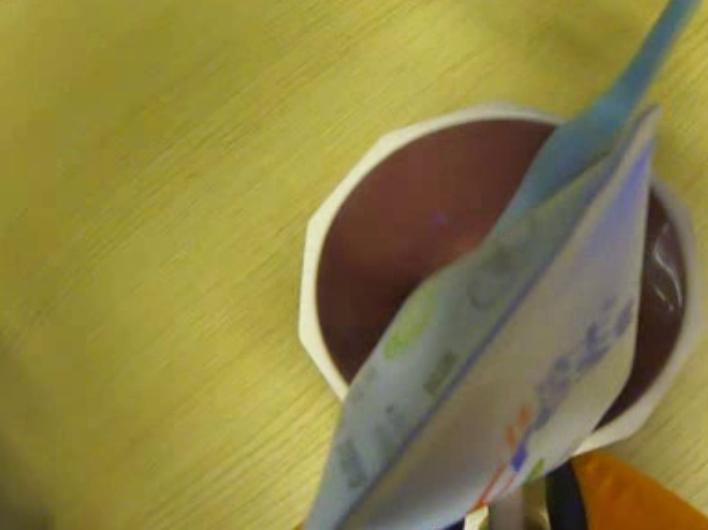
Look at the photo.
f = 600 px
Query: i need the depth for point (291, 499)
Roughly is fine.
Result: 0.22 metres.
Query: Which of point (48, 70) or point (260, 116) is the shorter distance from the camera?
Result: Point (260, 116).
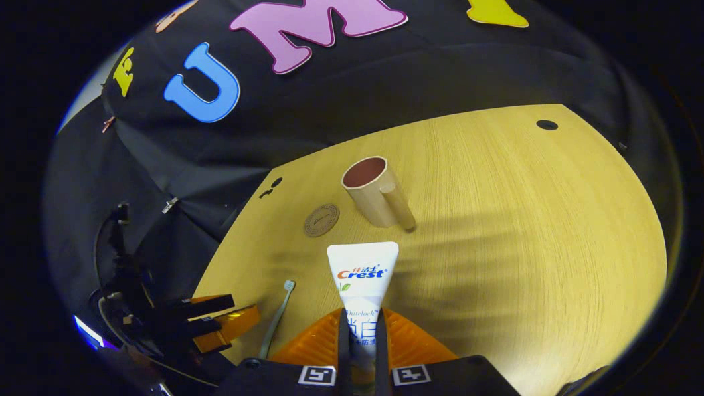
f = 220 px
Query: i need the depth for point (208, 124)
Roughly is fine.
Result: 0.61 metres.
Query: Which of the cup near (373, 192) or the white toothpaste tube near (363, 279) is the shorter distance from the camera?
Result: The white toothpaste tube.
